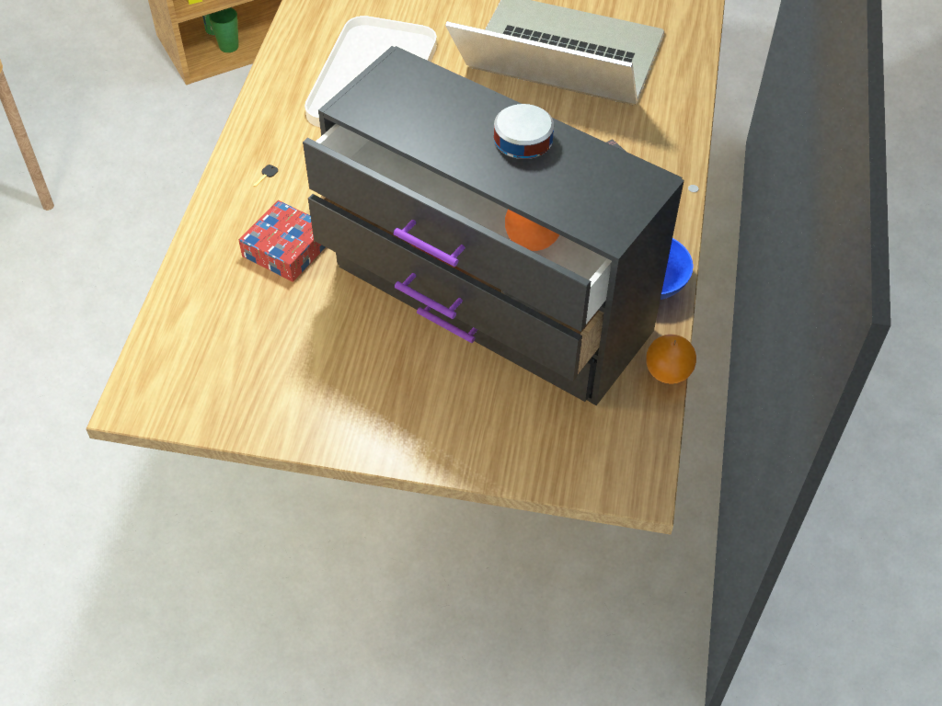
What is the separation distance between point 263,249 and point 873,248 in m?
1.021

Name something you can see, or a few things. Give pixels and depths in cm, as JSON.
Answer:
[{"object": "can", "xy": [523, 131], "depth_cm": 170.8}, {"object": "laptop", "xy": [559, 60], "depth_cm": 216.4}]

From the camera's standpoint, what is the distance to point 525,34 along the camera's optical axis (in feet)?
7.907

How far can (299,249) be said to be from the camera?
2.016 m

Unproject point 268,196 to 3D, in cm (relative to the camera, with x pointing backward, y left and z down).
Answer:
(-215.2, 35.9, -27.8)

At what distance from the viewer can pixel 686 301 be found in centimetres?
200.9

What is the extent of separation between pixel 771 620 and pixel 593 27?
4.010 feet

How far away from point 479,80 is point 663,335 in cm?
73.4

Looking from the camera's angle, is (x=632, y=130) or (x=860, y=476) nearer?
(x=632, y=130)

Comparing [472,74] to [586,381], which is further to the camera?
[472,74]

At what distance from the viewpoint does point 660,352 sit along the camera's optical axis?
1.862m

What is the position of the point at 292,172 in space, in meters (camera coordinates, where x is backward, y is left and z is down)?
(-2.189, 0.321, -0.326)

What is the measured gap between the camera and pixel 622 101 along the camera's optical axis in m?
2.302

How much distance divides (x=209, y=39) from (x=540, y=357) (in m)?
2.046

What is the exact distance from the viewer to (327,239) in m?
1.897

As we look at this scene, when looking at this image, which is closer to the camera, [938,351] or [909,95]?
[938,351]

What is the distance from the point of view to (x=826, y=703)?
2.267 meters

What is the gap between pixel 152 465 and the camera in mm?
2576
